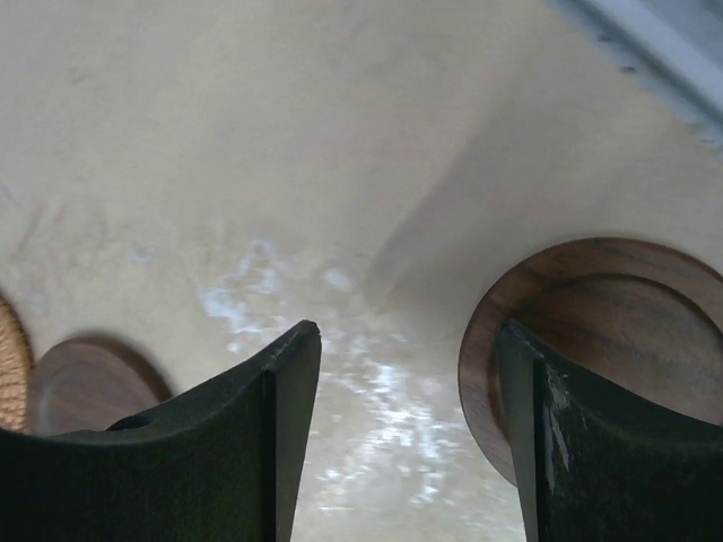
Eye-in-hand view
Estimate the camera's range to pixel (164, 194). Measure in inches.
8 inches

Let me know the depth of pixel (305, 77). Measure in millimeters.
172 millimeters

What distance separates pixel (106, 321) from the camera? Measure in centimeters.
23 centimeters

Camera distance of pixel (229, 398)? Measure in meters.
0.09 meters

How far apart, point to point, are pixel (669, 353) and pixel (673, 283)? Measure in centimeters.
2 centimeters

